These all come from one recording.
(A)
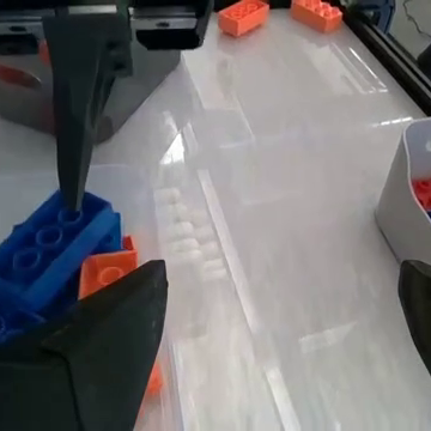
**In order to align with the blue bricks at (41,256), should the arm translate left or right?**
Left.

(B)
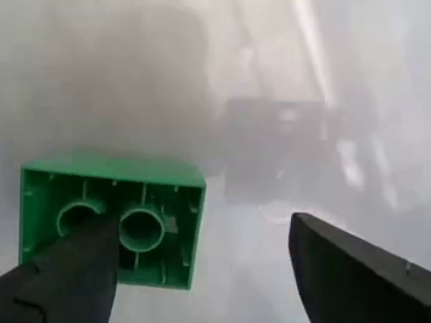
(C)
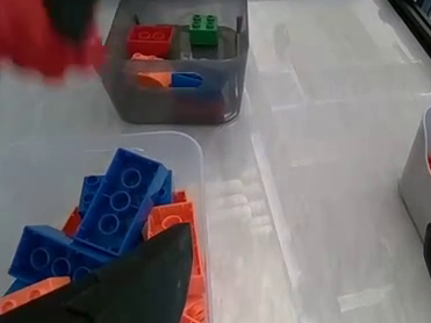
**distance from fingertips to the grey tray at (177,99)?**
About 0.288 m.

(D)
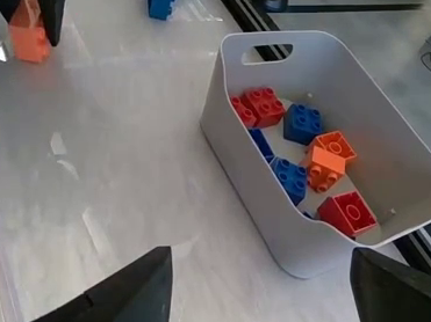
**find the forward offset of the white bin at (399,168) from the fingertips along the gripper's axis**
About 0.223 m.

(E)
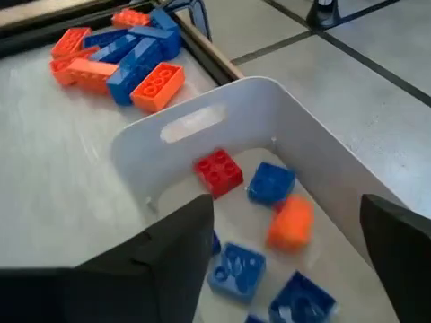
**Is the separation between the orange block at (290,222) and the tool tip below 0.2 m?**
Yes.

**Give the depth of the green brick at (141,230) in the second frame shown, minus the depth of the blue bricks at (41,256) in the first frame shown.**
-0.093 m.

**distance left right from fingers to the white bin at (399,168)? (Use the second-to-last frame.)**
Right 0.141 m.

